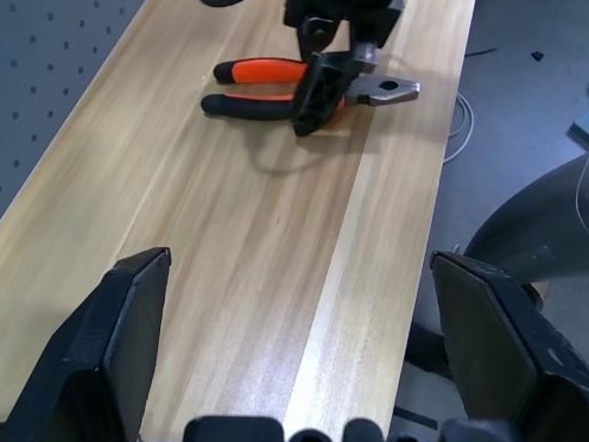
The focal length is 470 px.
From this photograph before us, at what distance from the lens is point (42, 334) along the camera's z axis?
27.7 centimetres

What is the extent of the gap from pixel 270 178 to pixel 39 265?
0.17m

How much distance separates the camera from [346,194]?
0.31 metres

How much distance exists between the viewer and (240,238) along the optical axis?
301 millimetres

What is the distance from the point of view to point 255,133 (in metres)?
0.34

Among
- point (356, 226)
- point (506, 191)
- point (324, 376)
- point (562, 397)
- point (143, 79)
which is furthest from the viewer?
point (506, 191)

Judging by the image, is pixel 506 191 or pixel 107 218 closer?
pixel 107 218

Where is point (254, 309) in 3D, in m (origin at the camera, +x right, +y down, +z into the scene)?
(-0.024, 0.052, 0.275)

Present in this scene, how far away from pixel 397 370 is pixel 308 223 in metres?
0.10

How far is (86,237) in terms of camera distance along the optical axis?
12.20 inches

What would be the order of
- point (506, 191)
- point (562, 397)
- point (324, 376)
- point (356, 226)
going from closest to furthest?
point (562, 397)
point (324, 376)
point (356, 226)
point (506, 191)

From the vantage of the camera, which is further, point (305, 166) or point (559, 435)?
point (305, 166)

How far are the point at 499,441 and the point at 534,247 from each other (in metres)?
0.39

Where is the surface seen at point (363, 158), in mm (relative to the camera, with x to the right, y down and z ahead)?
(47, -43, 326)

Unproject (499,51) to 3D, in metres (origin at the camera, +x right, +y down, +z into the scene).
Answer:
(0.504, -0.418, 1.197)

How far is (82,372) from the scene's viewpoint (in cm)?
7.5

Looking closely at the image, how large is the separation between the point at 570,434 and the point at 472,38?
131.5 centimetres

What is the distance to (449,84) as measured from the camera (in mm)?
355

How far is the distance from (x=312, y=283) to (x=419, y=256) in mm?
67

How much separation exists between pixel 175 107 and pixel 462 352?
0.31 metres

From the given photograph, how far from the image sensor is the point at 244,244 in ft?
0.98

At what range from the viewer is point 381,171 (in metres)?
0.32

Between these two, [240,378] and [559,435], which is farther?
[240,378]
